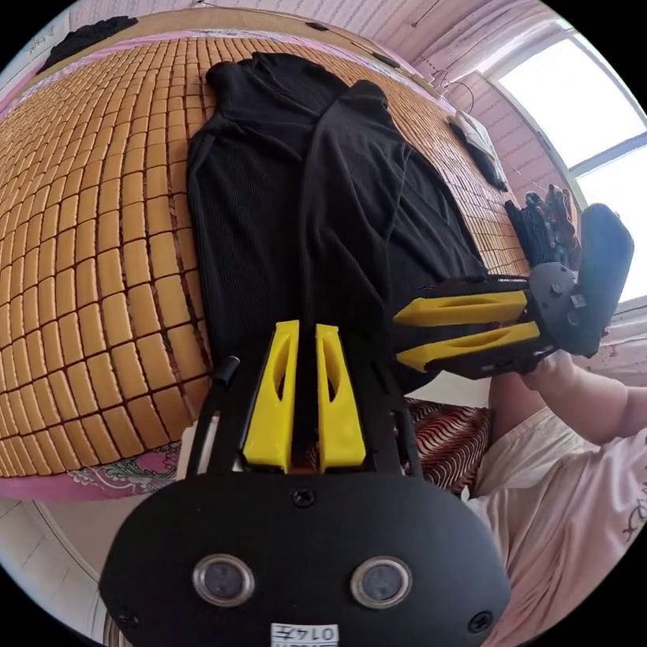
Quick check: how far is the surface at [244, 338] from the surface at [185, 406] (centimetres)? 6.5 cm
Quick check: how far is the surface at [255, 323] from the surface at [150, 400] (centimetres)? 9.6 cm
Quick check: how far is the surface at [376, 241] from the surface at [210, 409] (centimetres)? 20.1 cm
